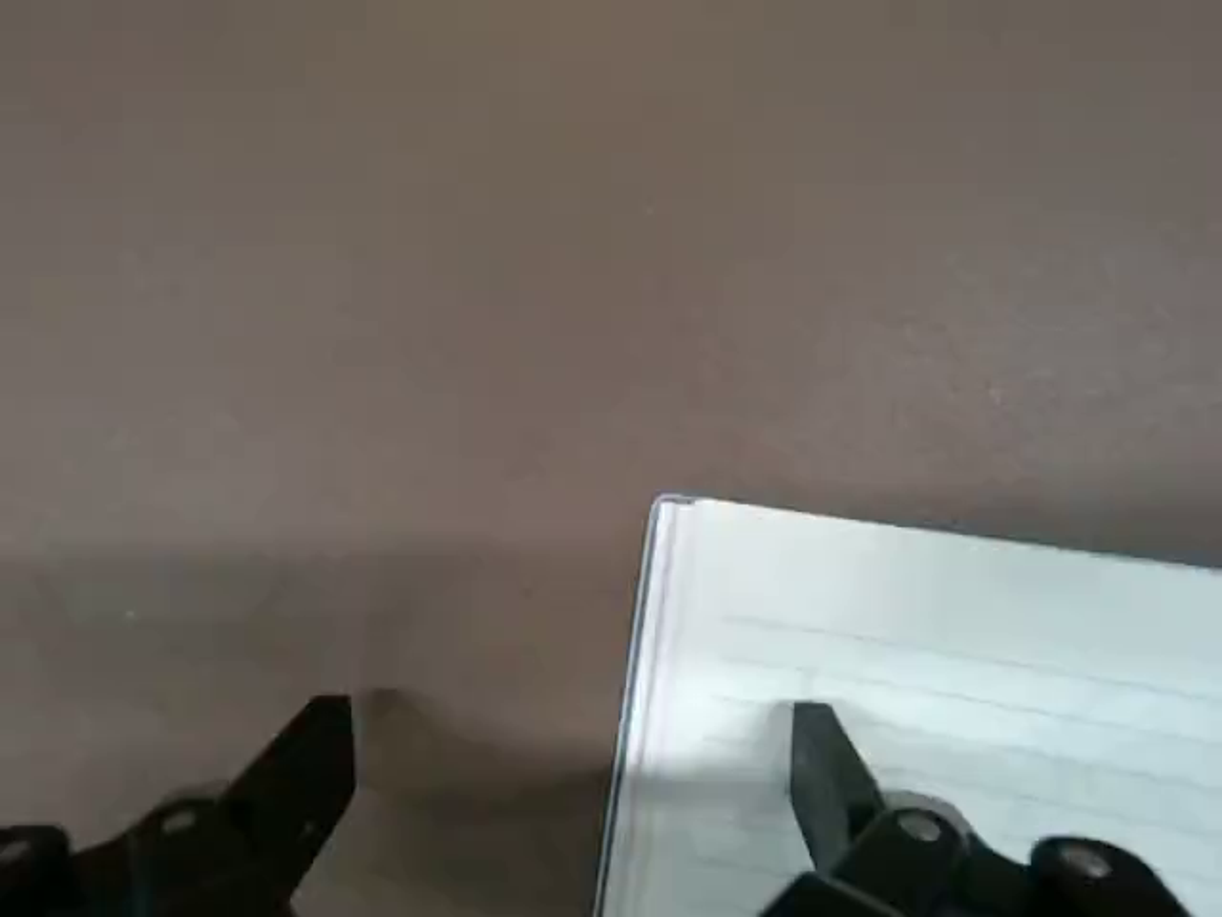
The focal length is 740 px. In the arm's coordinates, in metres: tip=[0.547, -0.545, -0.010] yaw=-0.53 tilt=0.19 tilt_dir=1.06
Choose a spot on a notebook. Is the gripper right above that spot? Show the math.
Notebook: pixel (1033, 686)
Where the gripper would land: (575, 709)
Offset right in the image: about 0.089 m
Offset up in the image: about 0.008 m
Image right, in the arm's axes = (cos(yaw), sin(yaw)) = (cos(-0.53), sin(-0.53)) = (0.863, -0.506)
Image up, in the arm's axes = (-sin(yaw), cos(yaw)) = (0.506, 0.863)
Move = offset right * image right + offset up * image up = 0.089 * (0.863, -0.506) + 0.008 * (0.506, 0.863) = (0.081, -0.038) m
New position = tip + move = (0.547, -0.545) + (0.081, -0.038) = (0.628, -0.583) m
Length of the move = sqrt(0.081^2 + (-0.038)^2) = 0.089 m
Lined up (within 0.02 m)? 0.089 >= 0.02, so no
